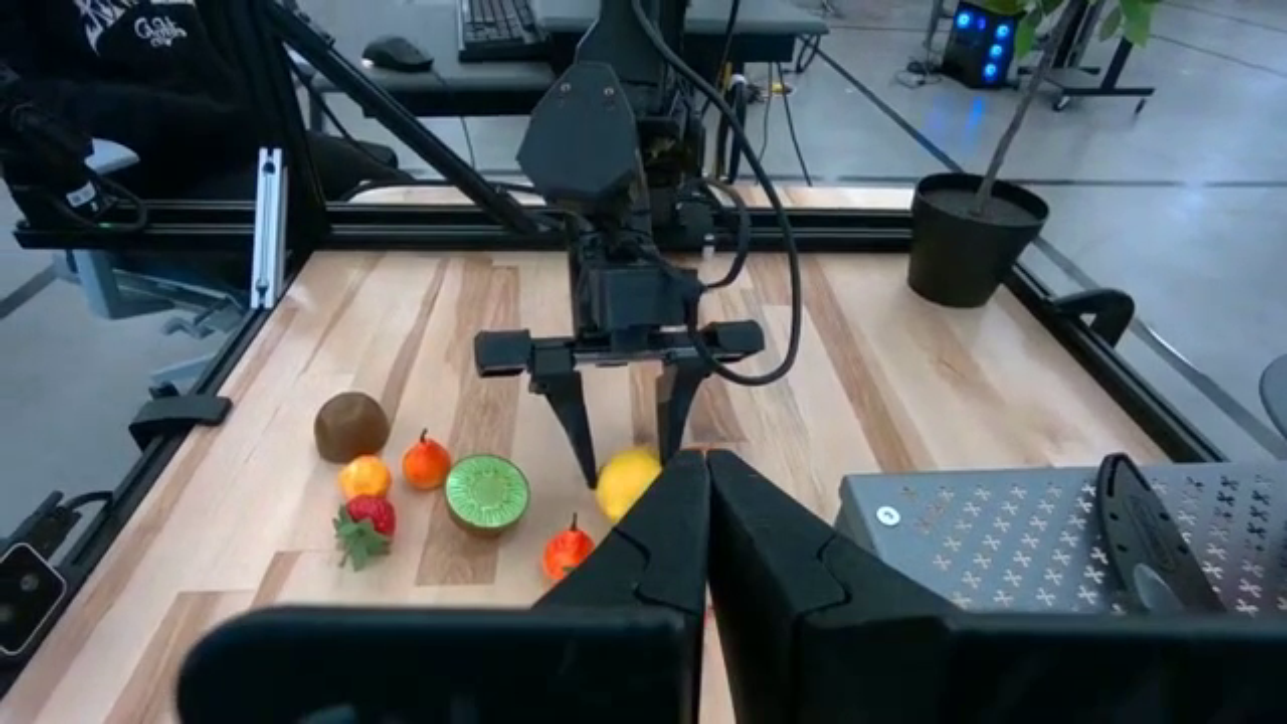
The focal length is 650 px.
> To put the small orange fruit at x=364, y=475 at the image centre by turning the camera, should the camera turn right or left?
left
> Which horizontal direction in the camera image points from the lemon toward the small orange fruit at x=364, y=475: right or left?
left
